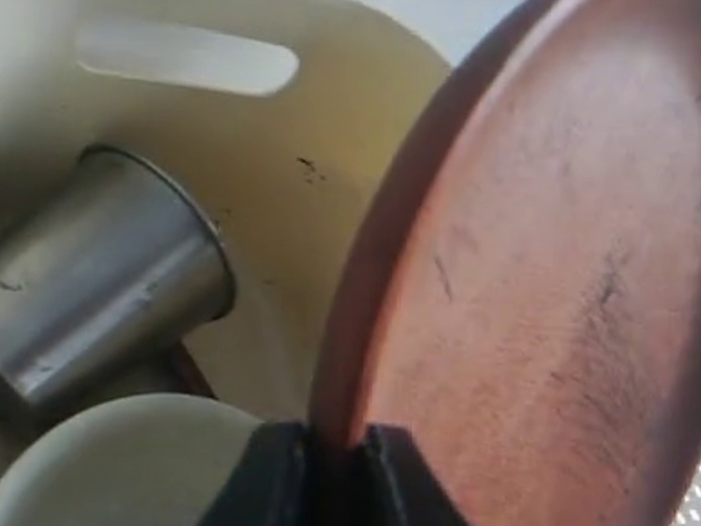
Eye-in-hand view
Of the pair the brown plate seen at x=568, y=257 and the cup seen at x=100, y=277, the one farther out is the cup.
